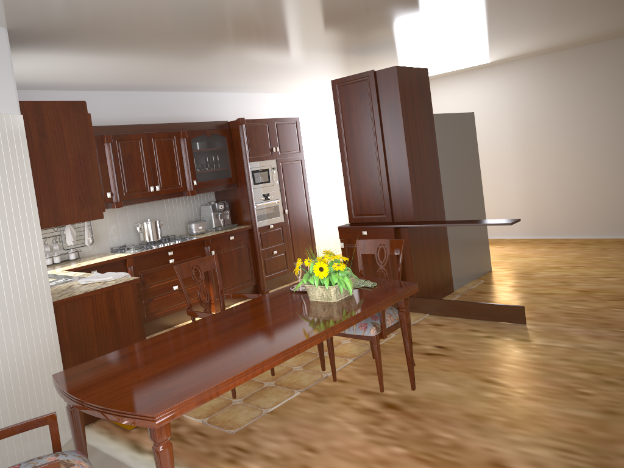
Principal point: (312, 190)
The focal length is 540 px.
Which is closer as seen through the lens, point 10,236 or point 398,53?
point 10,236

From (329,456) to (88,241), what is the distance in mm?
3538

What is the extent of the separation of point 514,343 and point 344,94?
264 cm

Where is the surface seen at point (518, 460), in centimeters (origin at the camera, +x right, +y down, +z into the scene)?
(94, 122, 244)

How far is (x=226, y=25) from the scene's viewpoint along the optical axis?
12.0 ft

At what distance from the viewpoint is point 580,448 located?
247cm

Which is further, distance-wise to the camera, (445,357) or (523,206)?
(523,206)

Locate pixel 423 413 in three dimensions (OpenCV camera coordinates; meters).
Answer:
(0.61, 1.23, 2.98)

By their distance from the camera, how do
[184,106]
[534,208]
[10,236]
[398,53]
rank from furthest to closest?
[534,208]
[184,106]
[398,53]
[10,236]

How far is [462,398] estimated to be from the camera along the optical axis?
10.2 feet

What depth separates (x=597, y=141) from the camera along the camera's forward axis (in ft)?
22.3

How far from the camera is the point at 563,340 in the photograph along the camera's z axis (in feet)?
12.3

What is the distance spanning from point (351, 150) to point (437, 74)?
314cm

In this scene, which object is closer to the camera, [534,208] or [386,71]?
[386,71]

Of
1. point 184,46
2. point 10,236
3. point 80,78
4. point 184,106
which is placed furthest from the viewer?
point 184,106

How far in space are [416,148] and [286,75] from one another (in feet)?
6.29

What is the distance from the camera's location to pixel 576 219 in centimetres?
709

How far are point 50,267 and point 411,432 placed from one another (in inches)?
139

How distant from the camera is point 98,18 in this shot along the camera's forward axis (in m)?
3.16

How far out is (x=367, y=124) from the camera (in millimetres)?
4998

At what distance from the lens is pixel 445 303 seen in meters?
4.57

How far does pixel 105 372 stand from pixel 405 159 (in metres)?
3.33

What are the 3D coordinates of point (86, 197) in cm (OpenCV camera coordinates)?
(-146, 4, 349)
